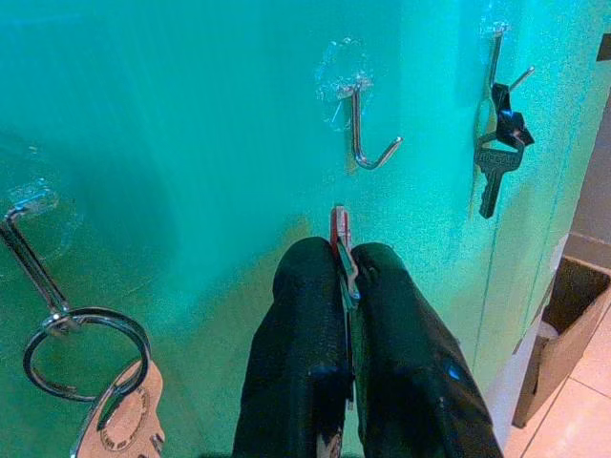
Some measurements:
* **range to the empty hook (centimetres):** 11.8
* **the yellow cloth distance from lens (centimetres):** Can't see any yellow cloth.
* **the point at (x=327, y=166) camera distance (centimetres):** 11.5
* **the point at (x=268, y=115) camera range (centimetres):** 9.5
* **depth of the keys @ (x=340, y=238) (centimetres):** 9.7
